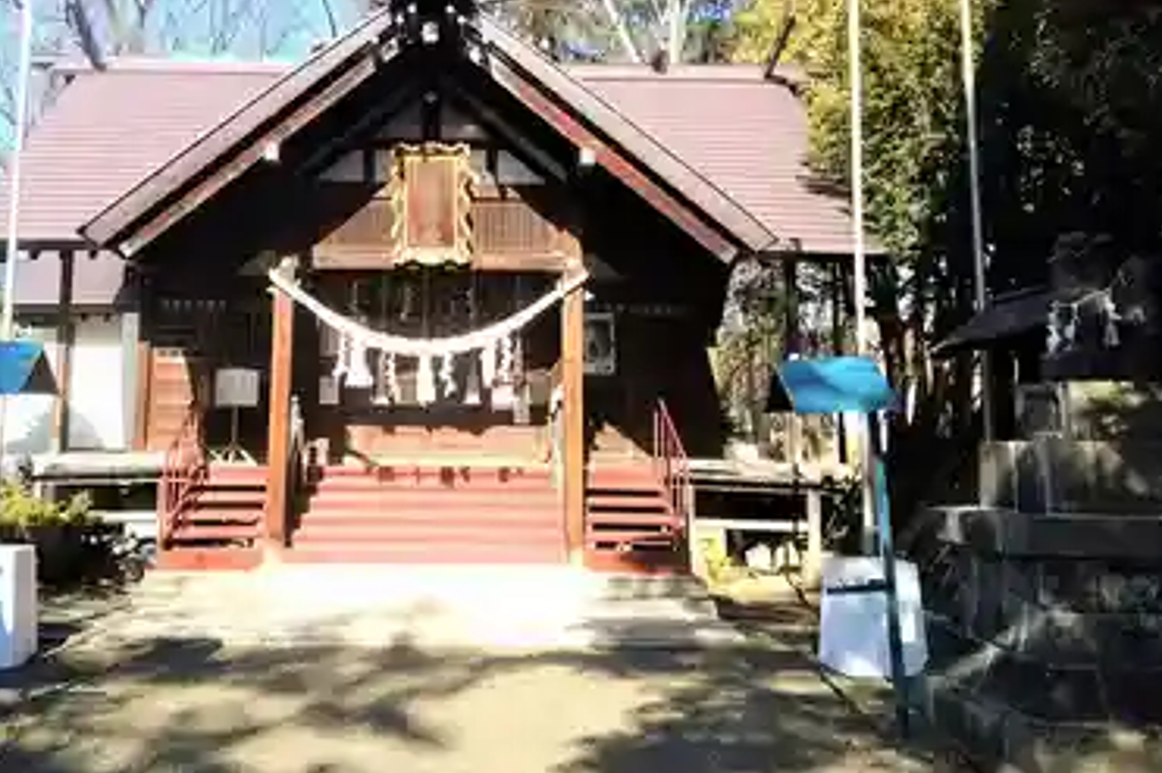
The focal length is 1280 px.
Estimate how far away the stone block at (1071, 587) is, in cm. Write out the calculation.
Opposite edges: (1033, 572), (1102, 572)
Physical size ≈ 34.7 cm
Apparent size = 1102 − 1033 = 69 px
Depth = focal length × physical size / apparent size = 1280 × 34.7 / 69 = 643.7 cm
